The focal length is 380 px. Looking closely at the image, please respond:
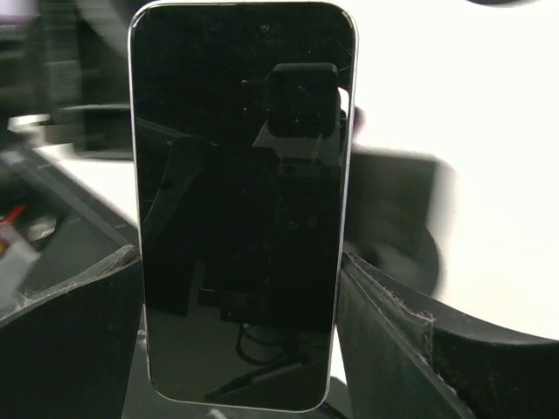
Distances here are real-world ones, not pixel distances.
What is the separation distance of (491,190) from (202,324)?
303 mm

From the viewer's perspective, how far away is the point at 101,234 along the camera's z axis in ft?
1.457

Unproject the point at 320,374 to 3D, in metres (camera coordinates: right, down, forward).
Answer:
(0.014, 0.060, 0.138)

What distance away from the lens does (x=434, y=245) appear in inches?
13.40

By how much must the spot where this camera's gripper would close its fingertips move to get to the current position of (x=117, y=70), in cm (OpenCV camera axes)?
(-6.3, -8.6, 2.8)

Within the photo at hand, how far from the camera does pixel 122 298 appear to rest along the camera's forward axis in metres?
0.110

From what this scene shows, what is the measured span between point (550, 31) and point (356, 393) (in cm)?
40.2

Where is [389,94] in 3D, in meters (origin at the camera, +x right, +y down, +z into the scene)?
(0.110, -0.117, 0.392)

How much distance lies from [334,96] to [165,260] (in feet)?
0.257

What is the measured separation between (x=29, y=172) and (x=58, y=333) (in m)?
0.526

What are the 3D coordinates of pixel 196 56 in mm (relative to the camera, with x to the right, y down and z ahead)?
(-25, -47, 112)

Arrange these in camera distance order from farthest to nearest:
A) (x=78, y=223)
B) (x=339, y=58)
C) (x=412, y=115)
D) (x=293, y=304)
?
(x=78, y=223)
(x=412, y=115)
(x=293, y=304)
(x=339, y=58)

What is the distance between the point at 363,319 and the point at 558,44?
384mm

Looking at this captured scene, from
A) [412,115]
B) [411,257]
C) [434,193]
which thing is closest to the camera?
[411,257]

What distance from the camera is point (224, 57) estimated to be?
0.112m

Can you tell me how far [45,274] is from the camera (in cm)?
44.8

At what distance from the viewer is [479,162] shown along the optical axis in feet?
1.157

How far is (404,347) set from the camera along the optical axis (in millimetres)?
85

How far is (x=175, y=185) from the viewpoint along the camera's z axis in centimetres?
12.3

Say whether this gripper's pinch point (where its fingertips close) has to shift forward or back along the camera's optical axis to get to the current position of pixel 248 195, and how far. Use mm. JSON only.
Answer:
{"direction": "back", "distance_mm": 25}

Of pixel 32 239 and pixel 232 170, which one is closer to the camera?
pixel 232 170

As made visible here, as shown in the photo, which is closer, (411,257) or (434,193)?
(411,257)

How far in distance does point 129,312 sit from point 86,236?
383 mm

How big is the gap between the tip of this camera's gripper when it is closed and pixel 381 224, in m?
0.224

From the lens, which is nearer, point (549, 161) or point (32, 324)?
point (32, 324)

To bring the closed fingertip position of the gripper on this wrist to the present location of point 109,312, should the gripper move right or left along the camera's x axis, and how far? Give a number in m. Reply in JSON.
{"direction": "left", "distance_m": 0.031}

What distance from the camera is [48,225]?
0.462 meters
